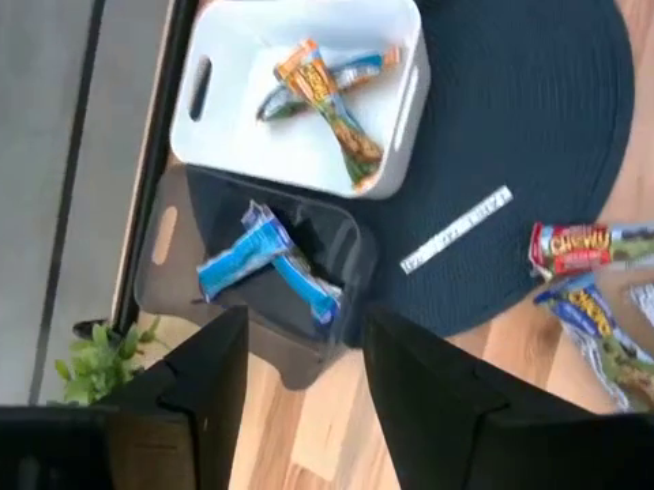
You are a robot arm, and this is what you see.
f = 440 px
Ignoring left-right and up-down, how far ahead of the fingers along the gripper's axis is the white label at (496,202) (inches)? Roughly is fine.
Approximately 9in
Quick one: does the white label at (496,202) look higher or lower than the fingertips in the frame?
Higher
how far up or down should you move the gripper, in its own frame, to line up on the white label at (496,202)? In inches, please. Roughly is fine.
Down 1in
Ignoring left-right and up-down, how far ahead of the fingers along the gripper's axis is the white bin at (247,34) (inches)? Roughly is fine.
Approximately 14in
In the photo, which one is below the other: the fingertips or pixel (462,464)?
Pixel (462,464)
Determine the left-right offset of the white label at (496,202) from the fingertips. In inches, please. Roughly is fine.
Right 6in
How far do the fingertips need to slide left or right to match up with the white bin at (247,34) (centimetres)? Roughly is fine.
Left 3cm
